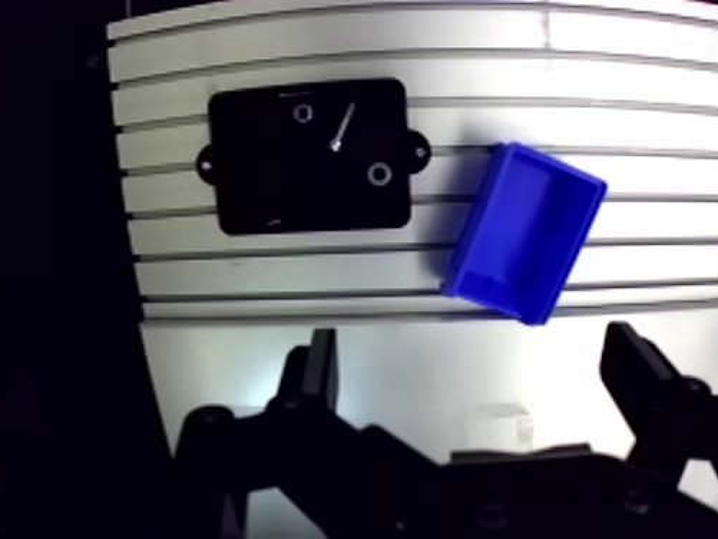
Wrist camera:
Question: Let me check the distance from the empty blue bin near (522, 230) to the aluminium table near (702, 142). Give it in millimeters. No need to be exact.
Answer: 236 mm

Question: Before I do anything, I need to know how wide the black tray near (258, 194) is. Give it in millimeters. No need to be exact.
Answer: 150 mm

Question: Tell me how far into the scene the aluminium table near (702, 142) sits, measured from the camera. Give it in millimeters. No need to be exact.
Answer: 519 mm

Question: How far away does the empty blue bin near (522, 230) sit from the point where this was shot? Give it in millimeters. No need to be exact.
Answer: 563 mm

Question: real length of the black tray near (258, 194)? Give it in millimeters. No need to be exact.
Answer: 241 mm

